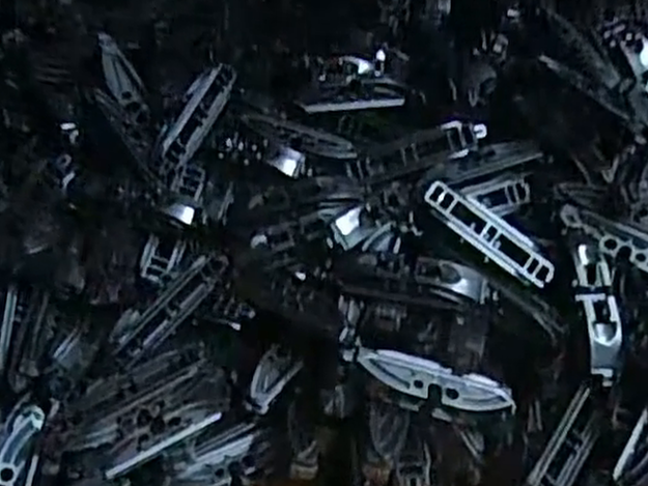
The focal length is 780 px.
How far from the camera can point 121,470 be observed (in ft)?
1.162

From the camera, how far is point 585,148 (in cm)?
45.3

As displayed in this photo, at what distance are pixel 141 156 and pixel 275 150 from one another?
76 mm

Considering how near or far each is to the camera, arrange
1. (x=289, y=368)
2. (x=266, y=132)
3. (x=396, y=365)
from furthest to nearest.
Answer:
(x=266, y=132) → (x=289, y=368) → (x=396, y=365)

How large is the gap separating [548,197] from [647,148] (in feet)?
0.217

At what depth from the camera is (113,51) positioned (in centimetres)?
44.9

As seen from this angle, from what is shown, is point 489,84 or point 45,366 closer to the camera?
point 45,366

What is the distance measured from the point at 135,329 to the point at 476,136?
21.5 cm

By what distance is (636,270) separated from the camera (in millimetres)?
406

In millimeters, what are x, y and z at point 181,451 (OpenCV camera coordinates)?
(-68, 100, 373)

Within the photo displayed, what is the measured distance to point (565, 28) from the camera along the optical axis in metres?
0.502

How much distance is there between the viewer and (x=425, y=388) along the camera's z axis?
14.07 inches

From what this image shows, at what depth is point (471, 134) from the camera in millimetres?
445

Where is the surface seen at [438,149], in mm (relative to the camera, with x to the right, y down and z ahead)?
(65, -53, 449)

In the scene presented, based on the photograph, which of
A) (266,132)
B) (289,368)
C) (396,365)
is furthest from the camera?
(266,132)

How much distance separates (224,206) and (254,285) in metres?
0.058

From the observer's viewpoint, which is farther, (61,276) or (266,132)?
(266,132)

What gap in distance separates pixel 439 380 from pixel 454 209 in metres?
0.096

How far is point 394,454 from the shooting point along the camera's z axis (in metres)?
0.356

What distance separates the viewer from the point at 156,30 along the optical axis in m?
0.488

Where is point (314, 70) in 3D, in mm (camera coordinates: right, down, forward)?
(-6, -108, 492)

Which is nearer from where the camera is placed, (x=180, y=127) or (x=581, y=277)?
(x=581, y=277)

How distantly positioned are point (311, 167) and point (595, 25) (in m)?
0.214
